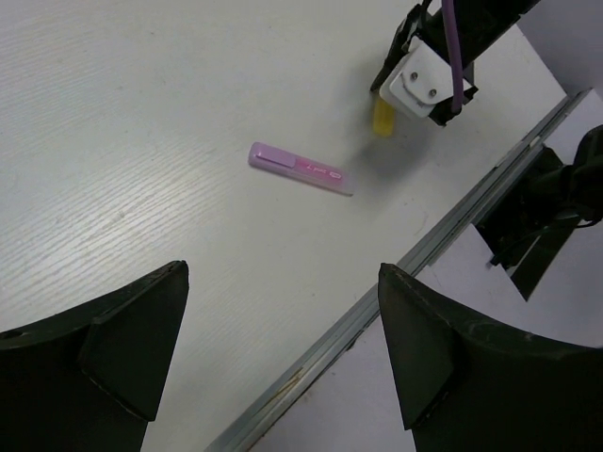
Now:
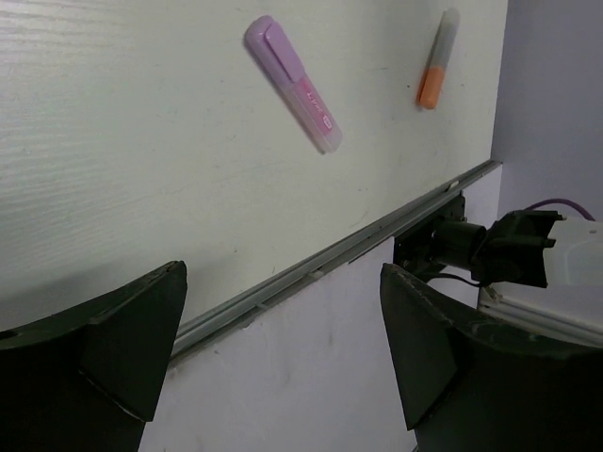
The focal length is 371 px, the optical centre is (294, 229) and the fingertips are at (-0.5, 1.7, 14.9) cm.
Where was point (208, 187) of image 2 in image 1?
[271, 261]
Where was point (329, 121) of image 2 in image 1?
[336, 174]
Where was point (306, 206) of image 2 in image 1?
[359, 238]
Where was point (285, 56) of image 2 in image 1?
[276, 156]
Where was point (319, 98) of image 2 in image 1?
[319, 163]
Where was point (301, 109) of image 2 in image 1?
[310, 178]
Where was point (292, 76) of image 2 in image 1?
[288, 164]
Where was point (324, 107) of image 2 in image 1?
[327, 167]
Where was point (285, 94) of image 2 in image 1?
[293, 177]
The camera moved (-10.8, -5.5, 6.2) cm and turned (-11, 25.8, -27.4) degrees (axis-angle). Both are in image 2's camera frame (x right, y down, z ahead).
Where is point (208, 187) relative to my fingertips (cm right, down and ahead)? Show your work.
In image 1: (271, 261)
Lens distortion: small
Corrected for the turn = (271, 261) rotated by (11, -25.8, 27.4) degrees = (95, 130)
Parallax in x = 95 - 208 = -113 px
Pixels from centre = 95 - 294 = -199 px
Depth = (focal length * move right - pixels from centre * move ahead) / parallax = (371 * (-10.8) - (-199) * 6.2) / (-113) = (-4006.8 - (-1233.8)) / (-113) = -2773 / (-113) = 24.5 cm
Right of the camera = (x - centre x) * depth / focal length = (208 - 294) * 24.5 / 371 = -5.7 cm
Down from the camera = (y - centre y) * depth / focal length = (187 - 229) * 24.5 / 371 = -2.8 cm
Offset = (right, down, depth) - fingertips = (-5.7, -2.8, 24.5) - (-0.5, 1.7, 14.9) = (-5.2, -4.5, 9.6) cm
Between the fingers? no
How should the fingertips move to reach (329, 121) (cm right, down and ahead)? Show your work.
In image 1: (336, 174)
Lens distortion: small
Corrected for the turn = (336, 174) rotated by (11, -25.8, 27.4) degrees = (210, 83)
Parallax in x = 210 - 329 = -119 px
Pixels from centre = 210 - 294 = -84 px
Depth = (focal length * move right - pixels from centre * move ahead) / parallax = (371 * (-10.8) - (-84) * 6.2) / (-119) = (-4006.8 - (-520.8)) / (-119) = -3486 / (-119) = 29.3 cm
Right of the camera = (x - centre x) * depth / focal length = (329 - 294) * 29.3 / 371 = 2.8 cm
Down from the camera = (y - centre y) * depth / focal length = (121 - 229) * 29.3 / 371 = -8.5 cm
Offset = (right, down, depth) - fingertips = (2.8, -8.5, 29.3) - (-0.5, 1.7, 14.9) = (3.3, -10.2, 14.4) cm
Between the fingers? no
